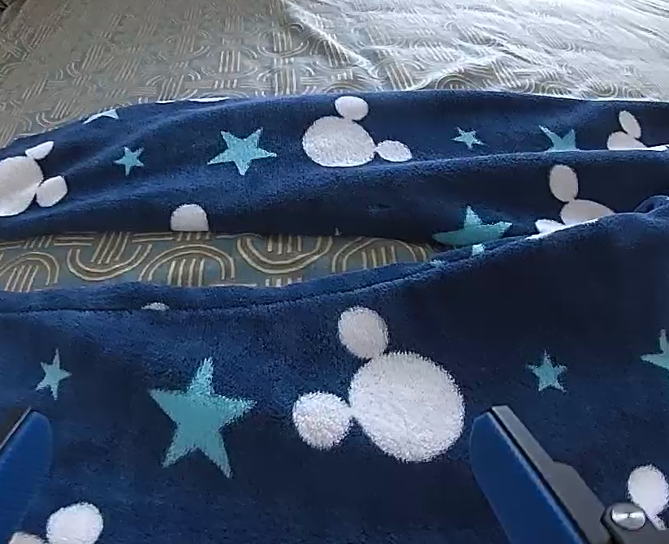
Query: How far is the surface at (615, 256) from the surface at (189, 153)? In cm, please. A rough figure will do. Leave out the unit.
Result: 32
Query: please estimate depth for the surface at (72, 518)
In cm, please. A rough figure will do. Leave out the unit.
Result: 19
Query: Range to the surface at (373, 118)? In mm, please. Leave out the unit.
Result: 414
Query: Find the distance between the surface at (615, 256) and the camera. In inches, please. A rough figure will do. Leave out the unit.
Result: 10
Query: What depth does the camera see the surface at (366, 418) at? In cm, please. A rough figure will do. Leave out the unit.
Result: 23
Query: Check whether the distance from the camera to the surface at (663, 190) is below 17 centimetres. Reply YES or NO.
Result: NO
